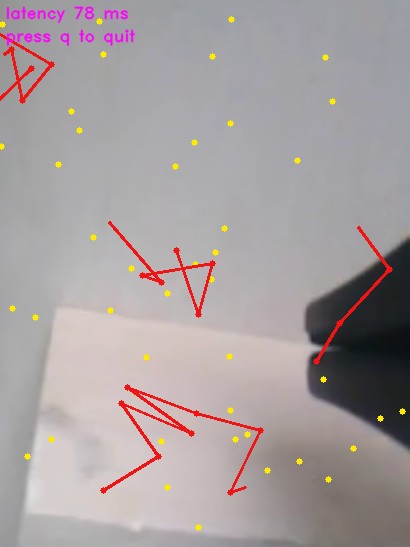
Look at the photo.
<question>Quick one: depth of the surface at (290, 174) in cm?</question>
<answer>roughly 18.5 cm</answer>
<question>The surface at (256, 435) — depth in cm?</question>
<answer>roughly 15.2 cm</answer>
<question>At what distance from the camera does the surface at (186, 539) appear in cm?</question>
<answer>roughly 12.2 cm</answer>
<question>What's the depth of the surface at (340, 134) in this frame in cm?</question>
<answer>roughly 18.3 cm</answer>
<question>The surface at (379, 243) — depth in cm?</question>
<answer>roughly 19.3 cm</answer>
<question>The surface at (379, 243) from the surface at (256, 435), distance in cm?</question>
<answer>roughly 6.3 cm</answer>
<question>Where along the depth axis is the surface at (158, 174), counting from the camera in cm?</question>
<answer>roughly 18.3 cm</answer>
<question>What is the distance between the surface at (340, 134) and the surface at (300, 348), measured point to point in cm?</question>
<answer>roughly 4.9 cm</answer>
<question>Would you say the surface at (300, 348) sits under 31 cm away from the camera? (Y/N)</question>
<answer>Y</answer>
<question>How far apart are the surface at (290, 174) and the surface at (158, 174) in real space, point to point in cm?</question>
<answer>roughly 2.9 cm</answer>
